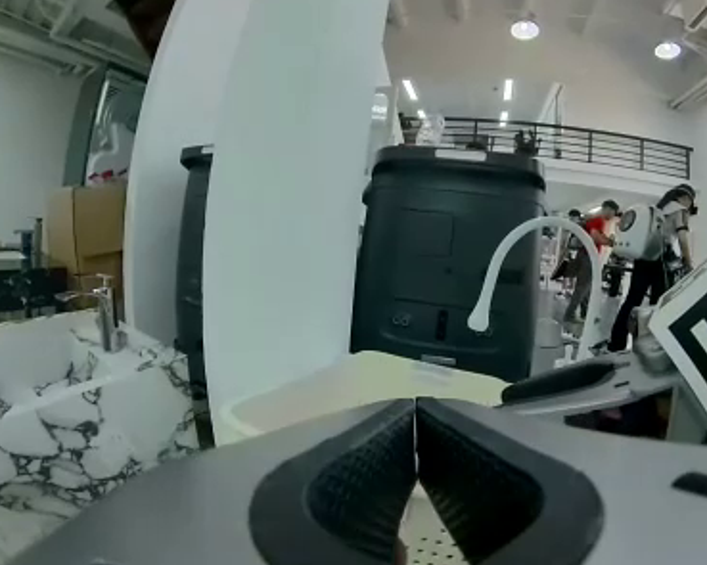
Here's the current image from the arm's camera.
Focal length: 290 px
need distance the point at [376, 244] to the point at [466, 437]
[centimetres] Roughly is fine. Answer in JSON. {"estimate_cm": 77}
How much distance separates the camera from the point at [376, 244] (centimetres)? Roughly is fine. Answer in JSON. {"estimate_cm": 83}
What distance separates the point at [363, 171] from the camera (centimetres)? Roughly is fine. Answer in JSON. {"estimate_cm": 61}
